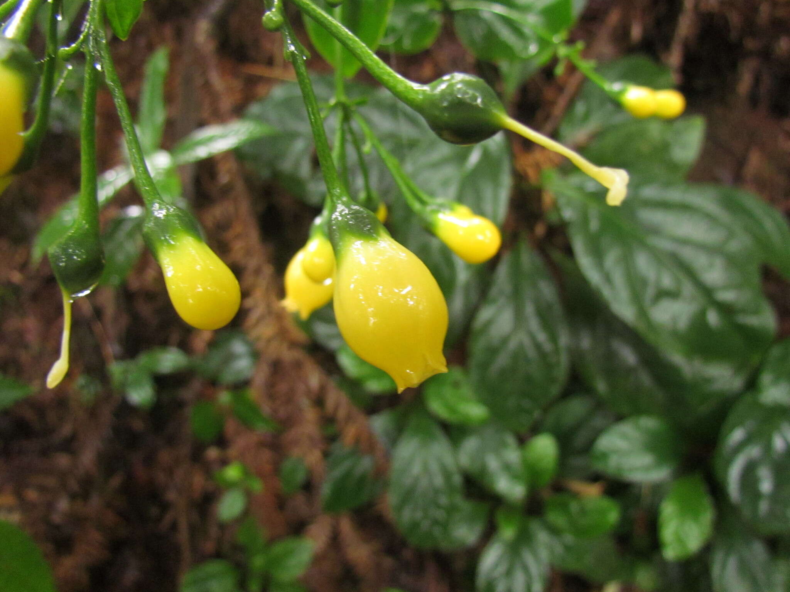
What is the distance between the elongated yellow flower tube at pixel [389, 308] and the small green leaf at pixel [637, 450], measured point to point? [cm] Answer in a sentence.
Measured point to point, the elongated yellow flower tube at pixel [389, 308] and the small green leaf at pixel [637, 450] are 13.8 cm apart.
What's the distance from my viewpoint to the green calyx at pixel [461, 109]? [cm] Answer in a sentence.
In this image, the depth of the green calyx at pixel [461, 109] is roughly 7.6 cm.
The small green leaf at pixel [637, 450]: how wide? [cm] Answer in a sentence.
To fit around the small green leaf at pixel [637, 450], the fingers should spread 1.9 cm.
how long is the glossy leaf at pixel [520, 342]
[cm] Answer in a sentence.
The true length of the glossy leaf at pixel [520, 342], not its pixel size, is 5.2 cm.
Check the length of the elongated yellow flower tube at pixel [389, 308]. [cm] Answer in a sentence.
The longest visible dimension of the elongated yellow flower tube at pixel [389, 308] is 1.9 cm.
Need depth of the elongated yellow flower tube at pixel [389, 308] from the camera. [cm] Answer in a sentence.
The depth at the elongated yellow flower tube at pixel [389, 308] is 7.4 cm.
Length of the green stem at pixel [313, 113]? [cm] Answer in a sentence.
Measured along its longest side, the green stem at pixel [313, 113] is about 2.3 cm.
